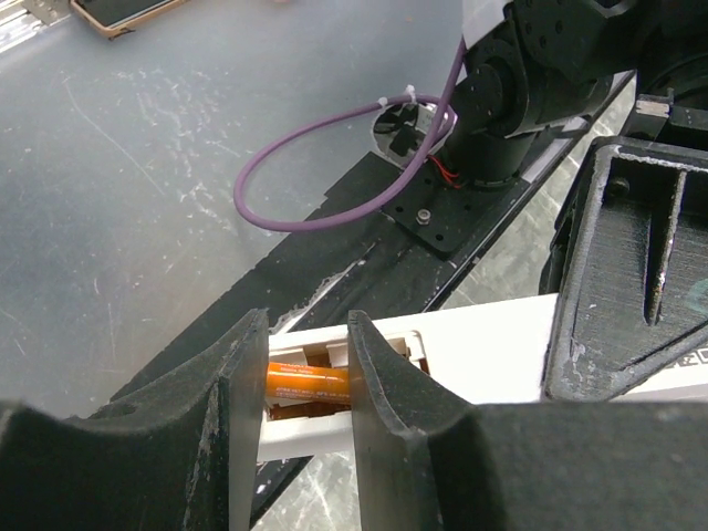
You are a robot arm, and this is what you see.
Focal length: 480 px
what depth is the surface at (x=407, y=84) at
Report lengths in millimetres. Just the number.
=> 476
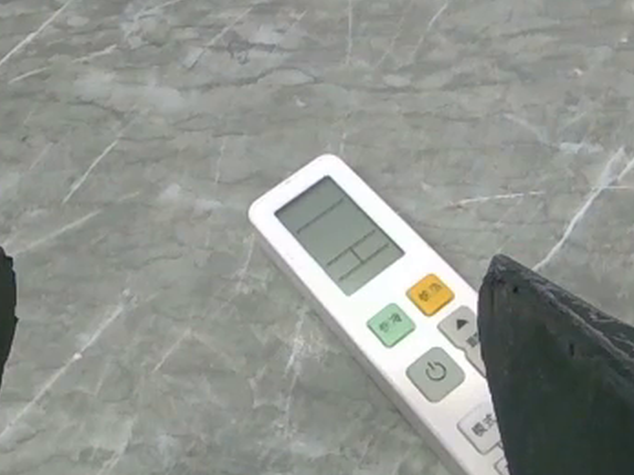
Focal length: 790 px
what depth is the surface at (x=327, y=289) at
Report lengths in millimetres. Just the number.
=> 228
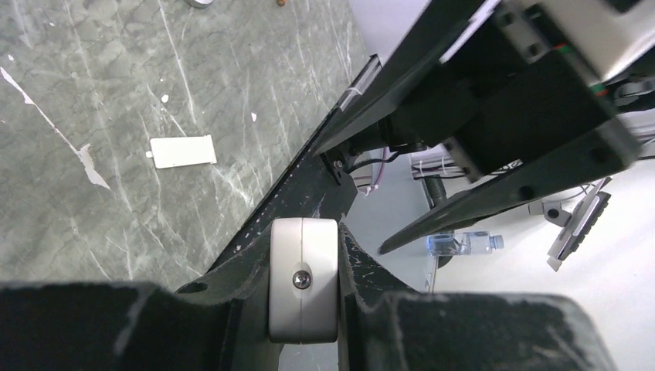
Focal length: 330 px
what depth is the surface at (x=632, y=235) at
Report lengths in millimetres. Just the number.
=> 934
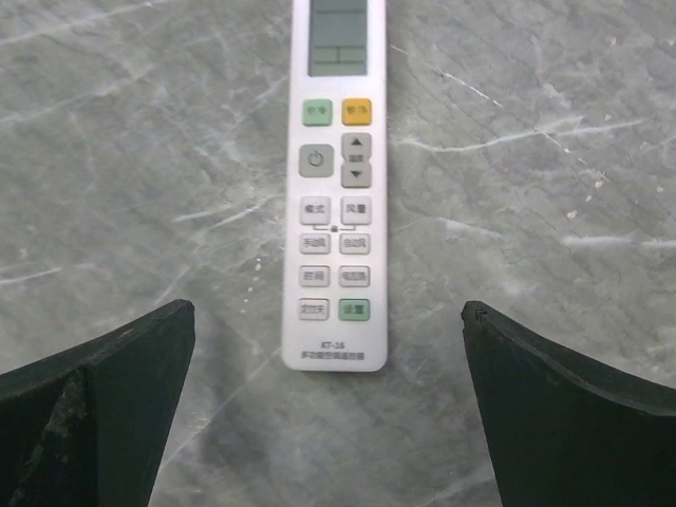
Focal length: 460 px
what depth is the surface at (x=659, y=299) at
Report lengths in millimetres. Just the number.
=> 164
